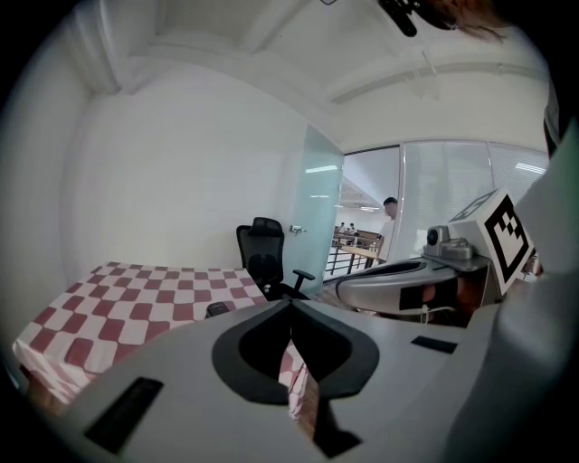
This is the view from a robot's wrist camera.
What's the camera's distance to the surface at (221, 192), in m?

1.143

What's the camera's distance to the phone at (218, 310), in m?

0.321

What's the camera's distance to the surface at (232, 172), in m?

1.168

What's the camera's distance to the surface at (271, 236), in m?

1.363

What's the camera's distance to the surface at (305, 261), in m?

1.851

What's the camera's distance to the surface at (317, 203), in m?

1.821

